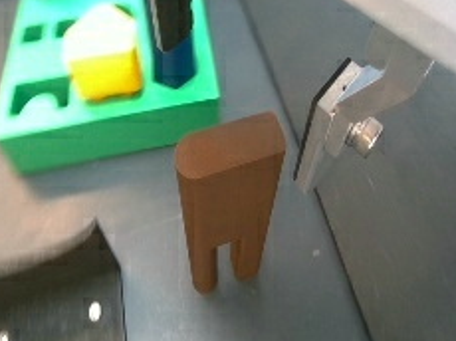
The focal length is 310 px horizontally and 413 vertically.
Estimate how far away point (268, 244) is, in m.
0.309
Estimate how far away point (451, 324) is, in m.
0.226
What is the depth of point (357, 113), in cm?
10.0
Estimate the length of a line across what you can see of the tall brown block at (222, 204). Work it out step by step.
True size ≈ 5.9 cm
Edge pixels: (184, 210), (274, 196)
Apparent size = √((274 − 184)² + (210 − 196)²) = 91 px
